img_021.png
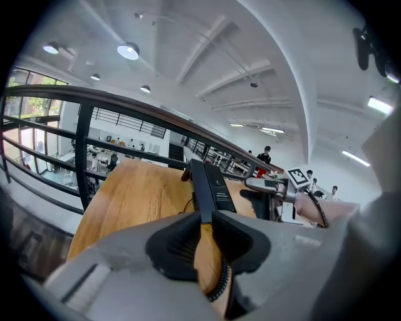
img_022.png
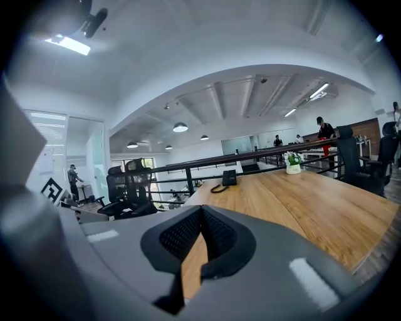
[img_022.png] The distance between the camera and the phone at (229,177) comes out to 0.8 m.
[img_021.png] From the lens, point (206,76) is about 3.3 m away.
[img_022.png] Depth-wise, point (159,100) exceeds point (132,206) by 0.3 m.
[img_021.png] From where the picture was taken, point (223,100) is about 4.5 m away.
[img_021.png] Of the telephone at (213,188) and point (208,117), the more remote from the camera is point (208,117).
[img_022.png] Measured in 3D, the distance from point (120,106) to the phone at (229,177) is 2.9 m.
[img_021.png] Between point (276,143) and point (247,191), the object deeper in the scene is point (276,143).
